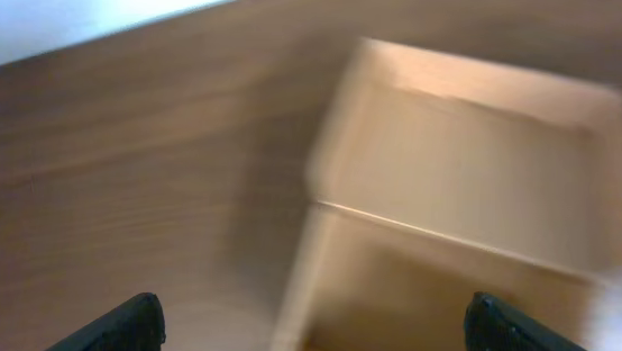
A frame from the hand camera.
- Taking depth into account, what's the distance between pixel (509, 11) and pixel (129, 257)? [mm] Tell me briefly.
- From pixel (509, 11) to pixel (129, 257) it is 470 mm.
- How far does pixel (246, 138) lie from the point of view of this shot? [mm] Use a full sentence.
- The distance between the camera and pixel (246, 138) comes out to 391 mm.
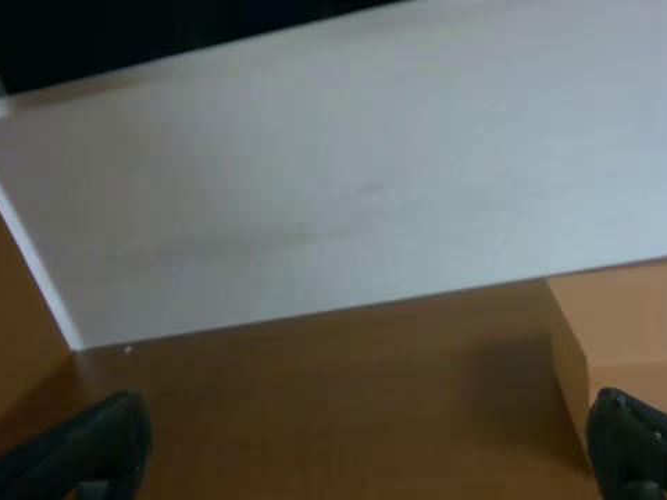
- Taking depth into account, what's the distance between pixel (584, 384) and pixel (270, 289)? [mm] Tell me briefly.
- From pixel (584, 384) to pixel (270, 289) it is 474 mm.
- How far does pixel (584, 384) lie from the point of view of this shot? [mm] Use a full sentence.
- The distance between the camera and pixel (584, 384) comes out to 294 mm.
